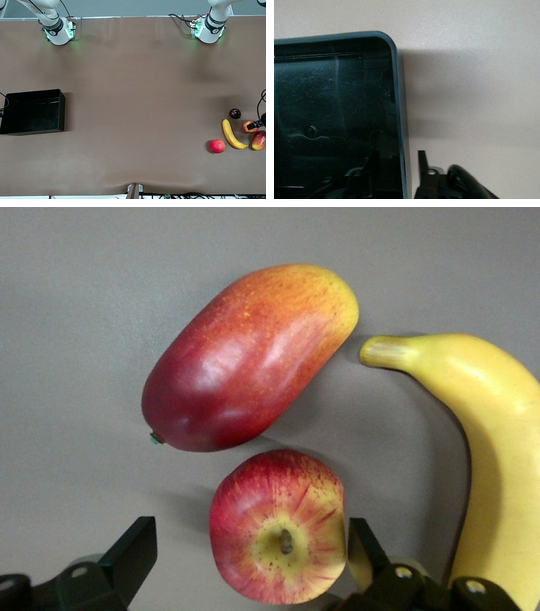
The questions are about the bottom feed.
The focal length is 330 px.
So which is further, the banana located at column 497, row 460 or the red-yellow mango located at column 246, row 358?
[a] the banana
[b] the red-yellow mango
a
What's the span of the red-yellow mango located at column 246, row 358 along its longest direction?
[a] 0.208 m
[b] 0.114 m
b
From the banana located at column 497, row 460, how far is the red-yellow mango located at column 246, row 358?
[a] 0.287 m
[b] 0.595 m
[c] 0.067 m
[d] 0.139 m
d
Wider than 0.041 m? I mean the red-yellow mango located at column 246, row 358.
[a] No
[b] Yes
b
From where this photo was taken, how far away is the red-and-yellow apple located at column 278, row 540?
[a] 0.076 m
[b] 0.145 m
b
